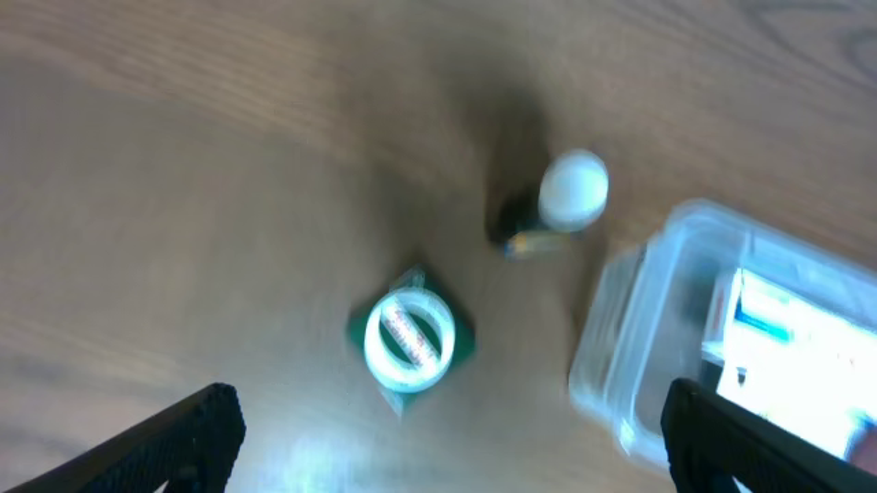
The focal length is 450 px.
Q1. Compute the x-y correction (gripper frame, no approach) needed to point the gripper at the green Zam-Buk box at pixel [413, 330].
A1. 1.8 cm left, then 9.9 cm down.

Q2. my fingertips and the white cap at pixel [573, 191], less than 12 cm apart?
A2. No.

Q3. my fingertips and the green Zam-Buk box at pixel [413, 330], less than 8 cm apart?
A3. No.

